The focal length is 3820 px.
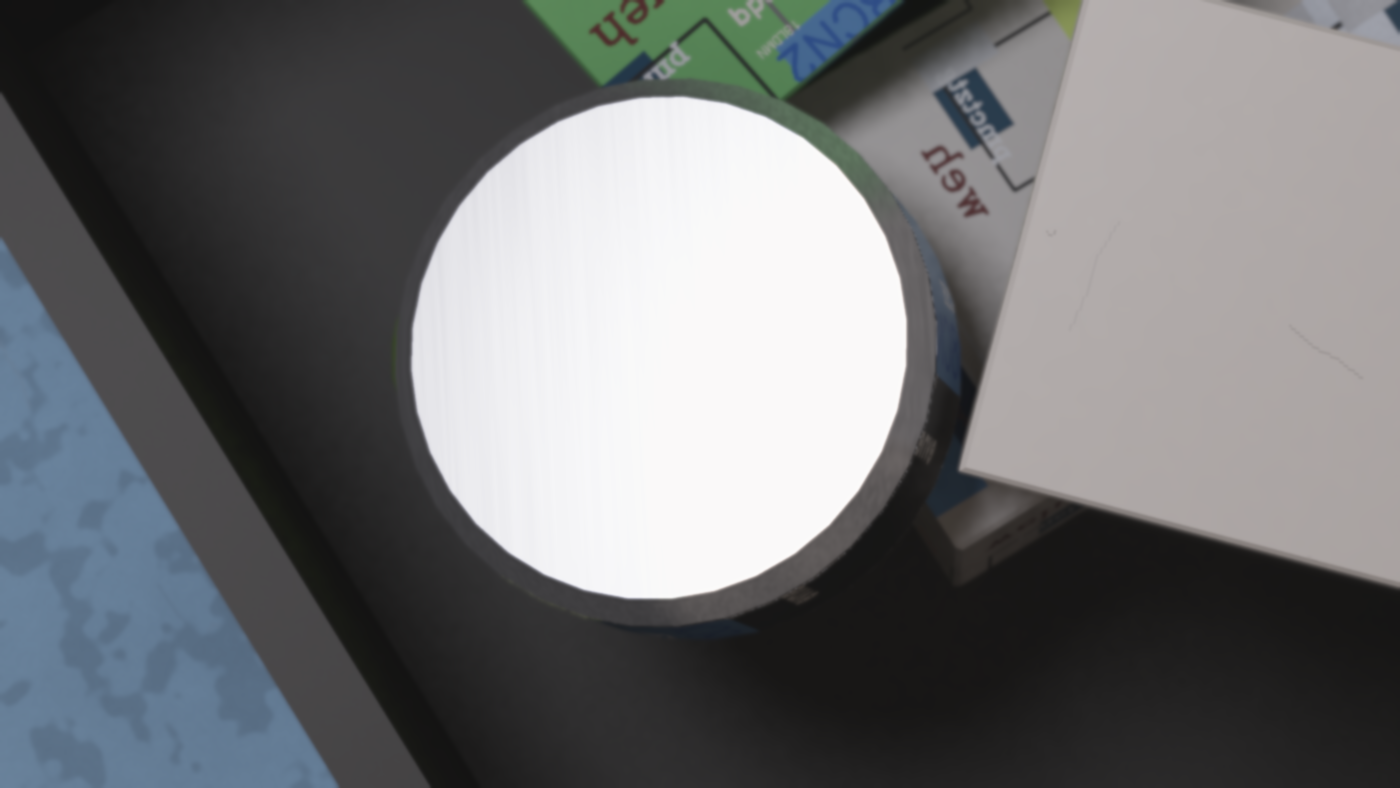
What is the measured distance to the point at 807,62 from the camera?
24.19 inches

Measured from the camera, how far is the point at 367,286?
737 mm

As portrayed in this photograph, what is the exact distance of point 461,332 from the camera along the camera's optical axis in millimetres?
588

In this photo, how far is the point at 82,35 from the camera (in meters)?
0.743

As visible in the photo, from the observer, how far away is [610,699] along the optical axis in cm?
72.7

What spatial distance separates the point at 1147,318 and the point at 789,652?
0.202 metres

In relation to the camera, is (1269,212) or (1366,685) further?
(1366,685)

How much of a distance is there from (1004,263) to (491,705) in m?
0.152

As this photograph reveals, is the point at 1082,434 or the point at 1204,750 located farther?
the point at 1204,750

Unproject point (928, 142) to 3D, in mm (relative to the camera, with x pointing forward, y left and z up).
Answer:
(642, -38, 42)

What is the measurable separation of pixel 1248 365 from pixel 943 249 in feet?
0.346

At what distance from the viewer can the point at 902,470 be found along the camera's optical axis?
0.574m

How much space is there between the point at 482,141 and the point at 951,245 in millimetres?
136

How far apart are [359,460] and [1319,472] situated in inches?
9.69

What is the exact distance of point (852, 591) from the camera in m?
0.729

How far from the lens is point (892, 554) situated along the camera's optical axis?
0.730 metres

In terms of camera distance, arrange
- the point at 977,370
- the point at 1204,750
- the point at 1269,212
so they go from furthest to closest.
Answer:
the point at 1204,750 → the point at 977,370 → the point at 1269,212

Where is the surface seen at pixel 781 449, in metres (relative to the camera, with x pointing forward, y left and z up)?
(0.575, -0.012, -0.008)

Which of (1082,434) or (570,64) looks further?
(570,64)

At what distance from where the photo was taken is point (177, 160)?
740 millimetres

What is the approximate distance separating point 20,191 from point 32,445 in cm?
17.3

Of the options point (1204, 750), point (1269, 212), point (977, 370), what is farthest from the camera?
point (1204, 750)

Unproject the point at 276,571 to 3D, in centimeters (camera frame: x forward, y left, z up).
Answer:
(56.3, 6.2, -2.6)
